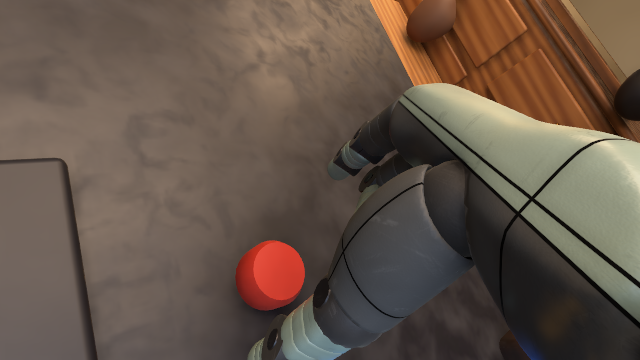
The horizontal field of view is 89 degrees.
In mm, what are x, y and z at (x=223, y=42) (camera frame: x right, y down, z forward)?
(-104, -148, 348)

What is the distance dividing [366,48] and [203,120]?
1.081 feet

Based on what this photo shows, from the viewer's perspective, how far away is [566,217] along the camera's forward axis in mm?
61

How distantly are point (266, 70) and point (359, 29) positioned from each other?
0.799ft

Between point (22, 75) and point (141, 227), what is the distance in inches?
5.30

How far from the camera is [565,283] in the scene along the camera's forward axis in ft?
0.186

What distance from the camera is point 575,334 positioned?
0.186 feet

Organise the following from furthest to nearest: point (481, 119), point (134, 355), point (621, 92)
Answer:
point (621, 92), point (134, 355), point (481, 119)

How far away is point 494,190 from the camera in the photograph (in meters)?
0.074

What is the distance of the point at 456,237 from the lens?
8.6cm

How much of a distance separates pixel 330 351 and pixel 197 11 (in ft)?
1.176

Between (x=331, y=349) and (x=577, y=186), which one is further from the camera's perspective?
(x=331, y=349)

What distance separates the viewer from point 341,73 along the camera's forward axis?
17.64 inches

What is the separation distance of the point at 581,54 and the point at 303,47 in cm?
120.5

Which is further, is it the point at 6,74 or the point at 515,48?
the point at 515,48

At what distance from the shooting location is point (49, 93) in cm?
23.0

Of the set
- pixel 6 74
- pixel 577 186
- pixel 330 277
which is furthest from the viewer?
pixel 6 74

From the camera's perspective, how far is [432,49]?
1.445 m

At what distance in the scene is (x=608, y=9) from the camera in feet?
3.351

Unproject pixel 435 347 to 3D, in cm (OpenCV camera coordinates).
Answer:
(11.7, 16.9, 32.7)

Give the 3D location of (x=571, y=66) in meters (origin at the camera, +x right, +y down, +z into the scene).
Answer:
(0.843, -0.380, 1.085)
